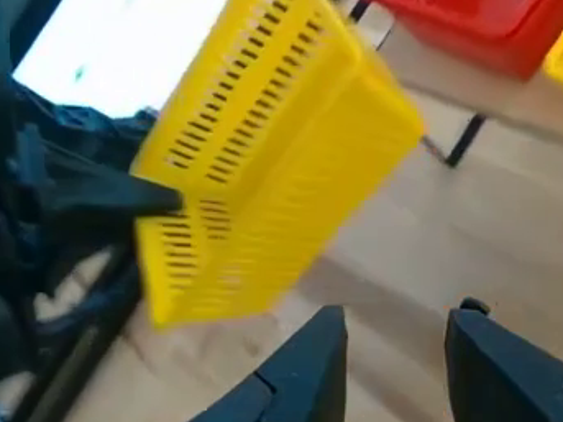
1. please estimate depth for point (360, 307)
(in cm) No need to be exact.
About 47cm from the camera.
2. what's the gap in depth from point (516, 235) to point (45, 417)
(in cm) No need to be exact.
22cm, approximately.
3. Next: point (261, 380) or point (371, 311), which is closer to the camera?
It's point (261, 380).
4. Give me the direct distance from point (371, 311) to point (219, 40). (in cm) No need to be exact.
Roughly 27cm in a straight line.
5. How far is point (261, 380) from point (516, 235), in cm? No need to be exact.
Just about 39cm.
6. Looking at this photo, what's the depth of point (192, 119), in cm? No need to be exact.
Point (192, 119) sits about 30cm away.
